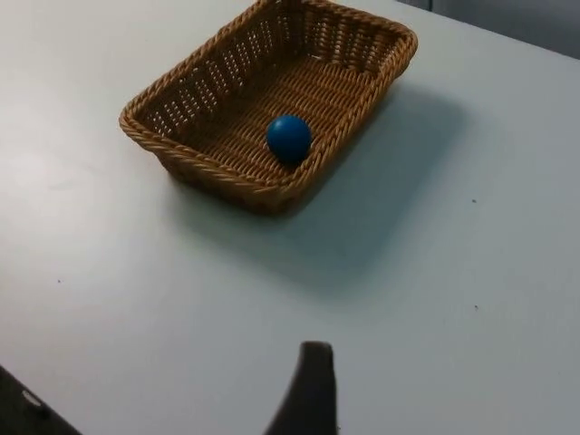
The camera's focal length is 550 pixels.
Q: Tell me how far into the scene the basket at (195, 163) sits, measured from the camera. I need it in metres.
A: 0.482 m
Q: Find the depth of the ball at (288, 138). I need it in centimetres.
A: 53.5 cm
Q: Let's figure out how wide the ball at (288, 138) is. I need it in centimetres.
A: 4.4 cm
